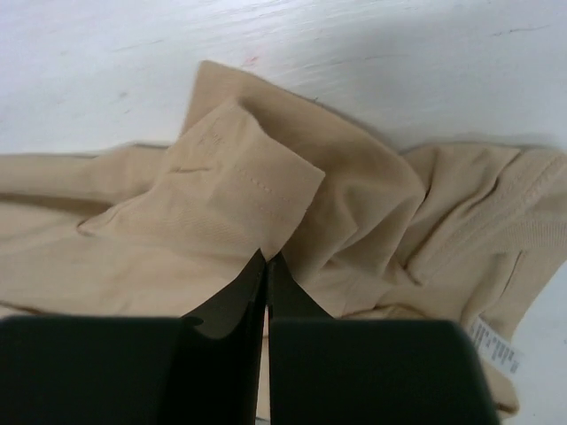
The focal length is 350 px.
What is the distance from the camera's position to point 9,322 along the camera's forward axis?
0.109 ft

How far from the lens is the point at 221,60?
148mm

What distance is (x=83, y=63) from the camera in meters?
0.159

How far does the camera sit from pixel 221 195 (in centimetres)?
14.4

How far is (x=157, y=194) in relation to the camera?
0.526 ft

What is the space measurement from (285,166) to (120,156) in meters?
0.096

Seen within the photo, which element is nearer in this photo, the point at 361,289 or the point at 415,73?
the point at 415,73

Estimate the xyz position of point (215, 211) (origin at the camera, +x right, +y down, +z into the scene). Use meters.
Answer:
(-0.029, -0.003, 0.148)

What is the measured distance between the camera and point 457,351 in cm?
3.2

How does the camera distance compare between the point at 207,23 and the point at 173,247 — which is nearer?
the point at 207,23

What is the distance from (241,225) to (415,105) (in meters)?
0.089

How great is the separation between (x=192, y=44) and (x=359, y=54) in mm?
70

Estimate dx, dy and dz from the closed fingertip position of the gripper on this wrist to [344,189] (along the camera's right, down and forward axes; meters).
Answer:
(0.032, -0.029, 0.001)

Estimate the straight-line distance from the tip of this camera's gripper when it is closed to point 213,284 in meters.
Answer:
0.072

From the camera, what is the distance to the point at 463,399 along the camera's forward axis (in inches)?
1.14

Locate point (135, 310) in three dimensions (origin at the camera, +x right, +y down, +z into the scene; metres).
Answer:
(-0.101, 0.063, 0.235)

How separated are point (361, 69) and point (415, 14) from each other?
0.087 feet

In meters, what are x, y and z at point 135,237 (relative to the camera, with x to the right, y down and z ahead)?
(-0.075, 0.010, 0.175)

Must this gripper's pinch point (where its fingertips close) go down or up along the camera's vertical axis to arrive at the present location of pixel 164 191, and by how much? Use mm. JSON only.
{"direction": "up", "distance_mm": 29}

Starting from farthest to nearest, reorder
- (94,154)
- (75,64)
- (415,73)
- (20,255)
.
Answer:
(20,255), (94,154), (75,64), (415,73)

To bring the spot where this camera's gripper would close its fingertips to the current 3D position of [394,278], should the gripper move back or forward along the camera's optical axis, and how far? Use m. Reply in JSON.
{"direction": "forward", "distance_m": 0.034}

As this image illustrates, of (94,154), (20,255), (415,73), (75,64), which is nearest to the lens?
(415,73)

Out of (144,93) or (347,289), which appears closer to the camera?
(144,93)

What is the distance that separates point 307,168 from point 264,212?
0.025 m

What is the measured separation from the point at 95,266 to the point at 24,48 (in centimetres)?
12.6

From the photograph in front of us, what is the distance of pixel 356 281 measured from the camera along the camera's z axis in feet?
0.625

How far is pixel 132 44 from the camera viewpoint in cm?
15.0
